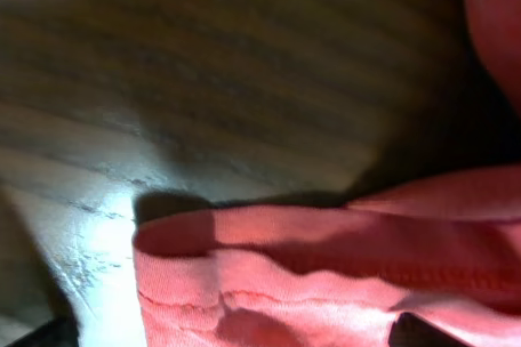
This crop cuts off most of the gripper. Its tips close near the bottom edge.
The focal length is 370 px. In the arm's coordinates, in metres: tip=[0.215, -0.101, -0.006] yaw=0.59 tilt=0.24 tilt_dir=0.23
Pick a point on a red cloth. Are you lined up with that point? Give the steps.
Red cloth: pixel (278, 285)
Where the gripper would land: (229, 333)
Error right in the picture ≈ 0.012 m
Error up in the picture ≈ 0.015 m
Picture right, in the arm's axes = (cos(yaw), sin(yaw)) = (cos(0.59), sin(0.59)) = (0.831, 0.556)
Picture up, in the arm's axes = (-sin(yaw), cos(yaw)) = (-0.556, 0.831)
Move = error right × picture right + error up × picture up = 0.012 × (0.831, 0.556) + 0.015 × (-0.556, 0.831) = (0.002, 0.019) m
Target = tip + move = (0.215, -0.101) + (0.002, 0.019) = (0.217, -0.082) m
Distance to move = √(0.002² + 0.019²) = 0.019 m
Lined up (within 0.02 m)? 0.019 < 0.02, so yes
